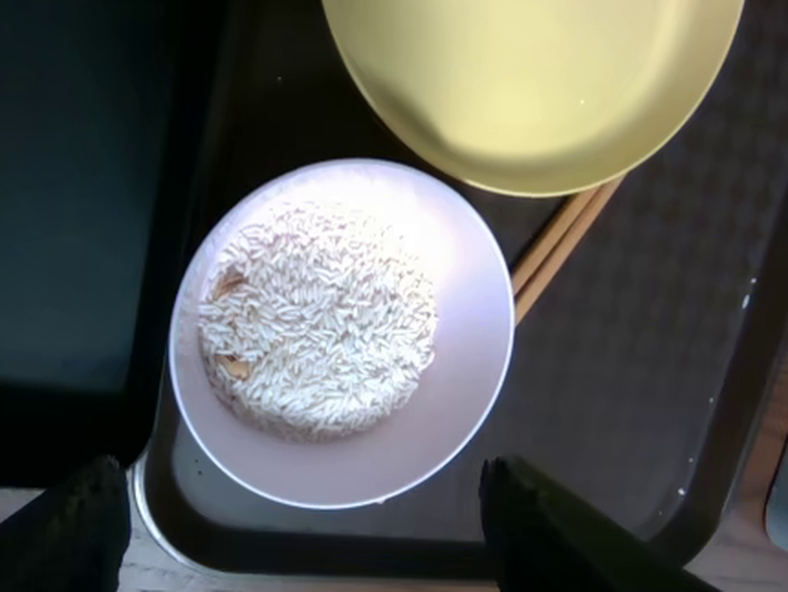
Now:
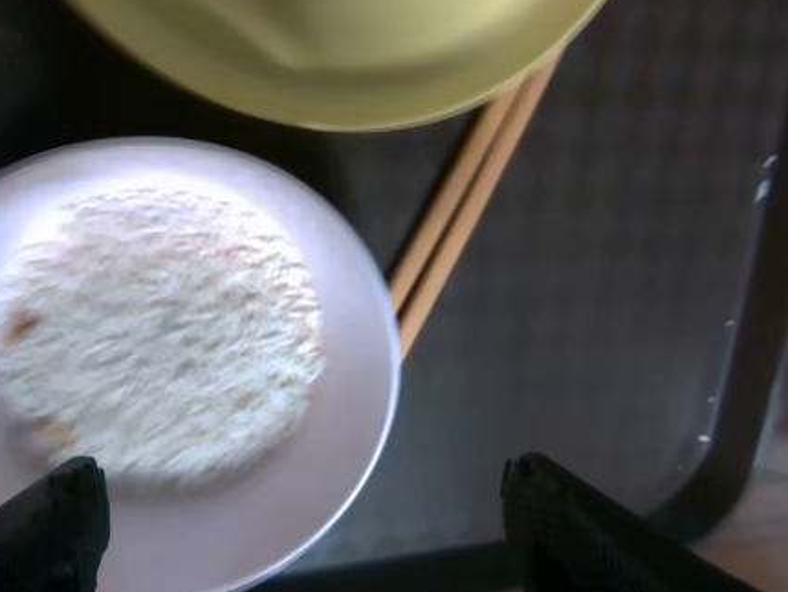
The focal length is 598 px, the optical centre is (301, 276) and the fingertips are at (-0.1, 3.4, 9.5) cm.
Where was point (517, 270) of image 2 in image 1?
[570, 324]
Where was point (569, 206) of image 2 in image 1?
[612, 284]
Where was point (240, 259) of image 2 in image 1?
[391, 268]
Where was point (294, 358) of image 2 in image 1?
[414, 349]
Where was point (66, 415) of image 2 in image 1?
[248, 356]
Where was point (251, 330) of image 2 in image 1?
[391, 321]
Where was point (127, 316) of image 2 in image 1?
[311, 290]
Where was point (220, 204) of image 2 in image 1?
[384, 225]
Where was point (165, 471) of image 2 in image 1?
[309, 416]
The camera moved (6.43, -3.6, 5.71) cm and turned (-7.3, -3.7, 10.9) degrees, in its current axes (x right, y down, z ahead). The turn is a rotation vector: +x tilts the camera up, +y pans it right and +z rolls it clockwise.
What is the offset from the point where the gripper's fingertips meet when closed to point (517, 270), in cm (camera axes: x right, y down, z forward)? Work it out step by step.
In image 1: (570, 324)
Lens distortion: small
Corrected for the turn = (570, 324) rotated by (7.3, 3.7, -10.9) degrees = (616, 191)
Disparity in x = 616 - 517 = 99 px
Pixels from centre = 616 - 301 = 315 px
Depth = (focal length * move right - pixels from centre * move ahead) / disparity = (598 * 6.43 - 315 * 5.71) / 99 = (3845.14 - 1798.65) / 99 = 2046.49 / 99 = 20.7 cm
Right of the camera = (x - centre x) * depth / focal length = (517 - 301) * 20.7 / 598 = 7.5 cm
Down from the camera = (y - centre y) * depth / focal length = (270 - 276) * 20.7 / 598 = -0.2 cm
Offset = (right, down, depth) - fingertips = (7.5, -0.2, 20.7) - (-0.1, 3.4, 9.5) = (7.6, -3.6, 11.2) cm
If I closed now, would that point be between the fingertips? no
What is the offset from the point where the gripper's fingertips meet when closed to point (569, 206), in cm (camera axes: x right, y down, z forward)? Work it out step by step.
In image 1: (612, 284)
Lens distortion: small
Corrected for the turn = (612, 284) rotated by (7.3, 3.7, -10.9) degrees = (655, 141)
Disparity in x = 655 - 569 = 86 px
Pixels from centre = 655 - 301 = 354 px
Depth = (focal length * move right - pixels from centre * move ahead) / disparity = (598 * 6.43 - 354 * 5.71) / 86 = (3845.14 - 2021.34) / 86 = 1823.8 / 86 = 21.2 cm
Right of the camera = (x - centre x) * depth / focal length = (569 - 301) * 21.2 / 598 = 9.5 cm
Down from the camera = (y - centre y) * depth / focal length = (206 - 276) * 21.2 / 598 = -2.5 cm
Offset = (right, down, depth) - fingertips = (9.5, -2.5, 21.2) - (-0.1, 3.4, 9.5) = (9.6, -5.9, 11.7) cm
If I closed now, would that point be between the fingertips? no
